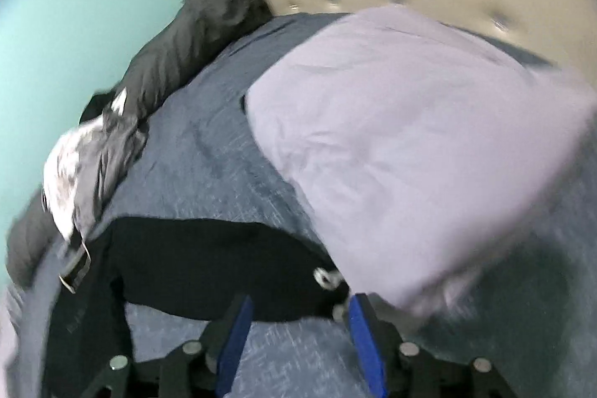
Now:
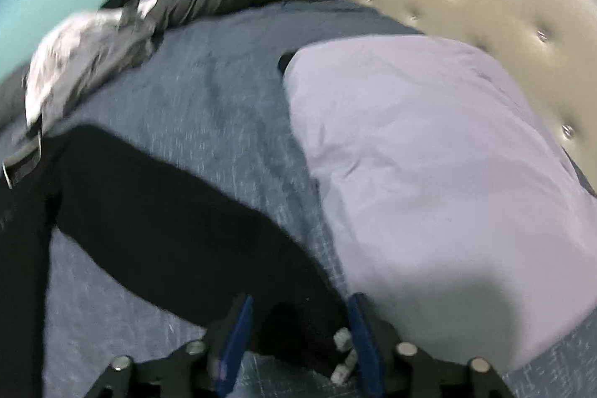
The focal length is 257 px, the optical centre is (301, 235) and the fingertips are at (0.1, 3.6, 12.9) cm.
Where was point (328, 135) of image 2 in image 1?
[283, 147]
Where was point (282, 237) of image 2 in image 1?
[280, 236]
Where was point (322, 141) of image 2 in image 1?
[281, 154]
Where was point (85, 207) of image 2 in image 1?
[144, 277]
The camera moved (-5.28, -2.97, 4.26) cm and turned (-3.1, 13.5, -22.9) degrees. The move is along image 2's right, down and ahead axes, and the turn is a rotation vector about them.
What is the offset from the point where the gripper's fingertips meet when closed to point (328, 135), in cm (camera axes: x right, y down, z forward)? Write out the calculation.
Same point in image 1: (283, 147)
Lens distortion: small
Without the rotation = (283, 147) rotated by (3.1, -13.5, 22.9) degrees = (262, 116)
Disparity in x = 262 - 328 = -66 px
Pixels from centre = 262 - 301 = -39 px
Depth = (focal length * move right - pixels from centre * move ahead) / disparity = (257 * (-5.28) - (-39) * 4.26) / (-66) = (-1356.96 - (-166.14)) / (-66) = -1190.82 / (-66) = 18.0 cm
Right of the camera ~ 2.0 cm
Down from the camera ~ -7.4 cm
Offset = (right, down, depth) - fingertips = (2.0, -7.4, 18.0) - (0.1, 3.6, 12.9) = (1.9, -11.0, 5.1) cm
Between the fingers? no
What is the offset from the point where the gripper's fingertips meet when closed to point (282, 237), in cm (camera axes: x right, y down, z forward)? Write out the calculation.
Same point in image 1: (280, 236)
Lens distortion: small
Without the rotation = (280, 236) rotated by (3.1, -13.5, 22.9) degrees = (222, 201)
Disparity in x = 222 - 282 = -60 px
Pixels from centre = 222 - 301 = -79 px
Depth = (focal length * move right - pixels from centre * move ahead) / disparity = (257 * (-5.28) - (-79) * 4.26) / (-60) = (-1356.96 - (-336.54)) / (-60) = -1020.42 / (-60) = 17.0 cm
Right of the camera = (x - centre x) * depth / focal length = (282 - 301) * 17.0 / 257 = -1.3 cm
Down from the camera = (y - centre y) * depth / focal length = (237 - 235) * 17.0 / 257 = 0.1 cm
Offset = (right, down, depth) - fingertips = (-1.3, 0.1, 17.0) - (0.1, 3.6, 12.9) = (-1.4, -3.5, 4.1) cm
Between the fingers? no
